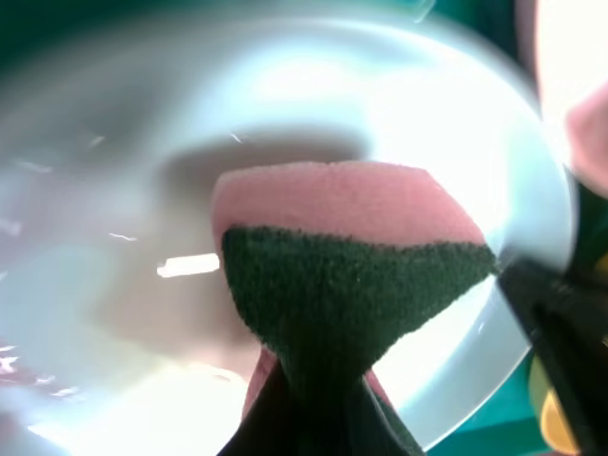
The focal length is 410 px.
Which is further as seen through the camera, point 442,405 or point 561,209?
point 442,405

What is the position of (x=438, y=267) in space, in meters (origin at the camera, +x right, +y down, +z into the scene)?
(0.025, 0.007, 0.075)

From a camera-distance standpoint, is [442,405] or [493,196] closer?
[493,196]

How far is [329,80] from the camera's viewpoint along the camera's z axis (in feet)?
0.313

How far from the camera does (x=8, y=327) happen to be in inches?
4.23

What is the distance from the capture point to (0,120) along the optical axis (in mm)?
85

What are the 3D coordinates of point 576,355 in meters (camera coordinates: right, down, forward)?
(0.092, 0.043, 0.135)

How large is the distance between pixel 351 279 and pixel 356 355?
14mm

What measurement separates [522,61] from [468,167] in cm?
3.1

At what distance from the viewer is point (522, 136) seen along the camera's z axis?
117mm

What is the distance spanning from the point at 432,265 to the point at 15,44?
3.65 inches

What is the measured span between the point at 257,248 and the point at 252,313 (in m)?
0.012

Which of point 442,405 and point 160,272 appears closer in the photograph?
point 160,272

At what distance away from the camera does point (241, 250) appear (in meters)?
0.072

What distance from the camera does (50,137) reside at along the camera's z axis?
87mm

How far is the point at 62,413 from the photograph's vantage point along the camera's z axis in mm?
127

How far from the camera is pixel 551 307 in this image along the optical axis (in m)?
0.133
